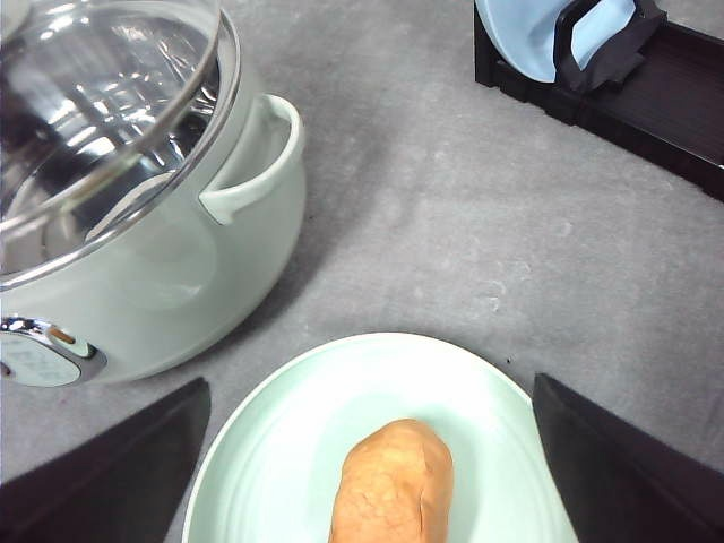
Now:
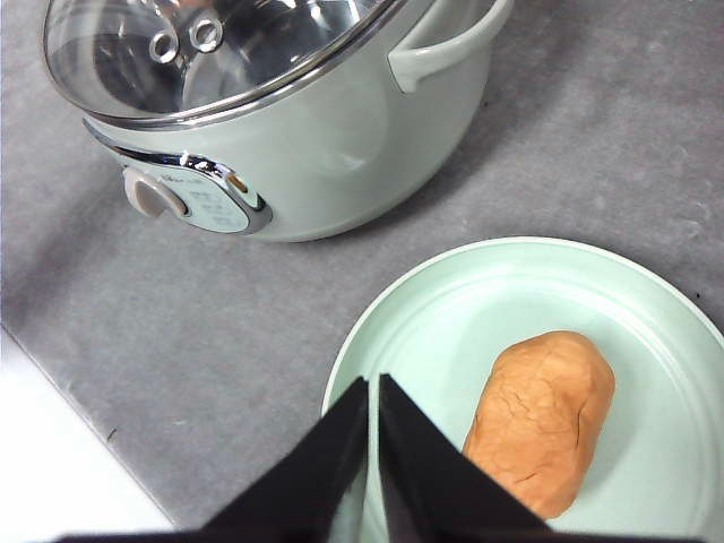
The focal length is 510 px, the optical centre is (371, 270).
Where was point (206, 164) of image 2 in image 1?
[22, 323]
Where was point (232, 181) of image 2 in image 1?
[55, 335]
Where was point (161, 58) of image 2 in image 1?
out of view
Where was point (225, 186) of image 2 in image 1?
[48, 341]
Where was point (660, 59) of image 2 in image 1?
[445, 165]
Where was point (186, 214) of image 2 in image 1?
[8, 374]
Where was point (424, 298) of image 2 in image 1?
[277, 411]
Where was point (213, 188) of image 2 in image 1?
[34, 346]
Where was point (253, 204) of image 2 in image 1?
[83, 353]
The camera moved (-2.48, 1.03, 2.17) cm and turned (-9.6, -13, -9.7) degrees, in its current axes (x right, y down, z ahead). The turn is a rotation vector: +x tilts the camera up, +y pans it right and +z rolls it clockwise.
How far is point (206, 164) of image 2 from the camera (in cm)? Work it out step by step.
In image 1: (22, 323)
Lens distortion: small
Corrected for the turn = (22, 323) rotated by (9.6, 13, 9.7) degrees = (173, 192)
Parallax in x = 173 - 206 = -33 px
Pixels from centre = 173 - 371 = -198 px
Depth = (focal length * move right - pixels from centre * move ahead) / parallax = (510 * (-2.48) - (-198) * 2.17) / (-33) = (-1264.8 - (-429.66)) / (-33) = -835.14 / (-33) = 25.3 cm
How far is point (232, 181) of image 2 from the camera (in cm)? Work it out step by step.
In image 1: (55, 335)
Lens distortion: small
Corrected for the turn = (55, 335) rotated by (9.6, 13, 9.7) degrees = (198, 208)
Parallax in x = 198 - 232 = -34 px
Pixels from centre = 198 - 371 = -173 px
Depth = (focal length * move right - pixels from centre * move ahead) / parallax = (510 * (-2.48) - (-173) * 2.17) / (-34) = (-1264.8 - (-375.41)) / (-34) = -889.39 / (-34) = 26.2 cm
